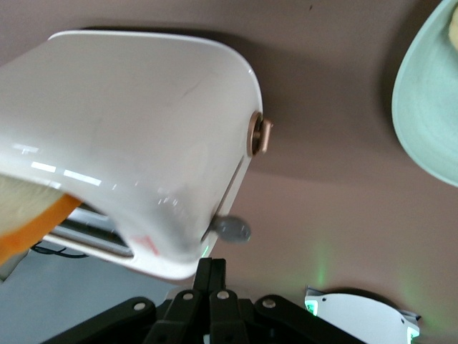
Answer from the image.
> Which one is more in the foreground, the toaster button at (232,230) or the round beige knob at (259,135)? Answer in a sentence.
The nearer to the camera, of the toaster button at (232,230) and the round beige knob at (259,135), is the toaster button.
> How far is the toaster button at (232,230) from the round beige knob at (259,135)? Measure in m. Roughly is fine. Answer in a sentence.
The round beige knob at (259,135) lies at a distance from the toaster button at (232,230) of about 0.10 meters.
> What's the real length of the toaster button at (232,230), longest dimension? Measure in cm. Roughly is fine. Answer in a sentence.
From one end to the other, the toaster button at (232,230) is roughly 3 centimeters.
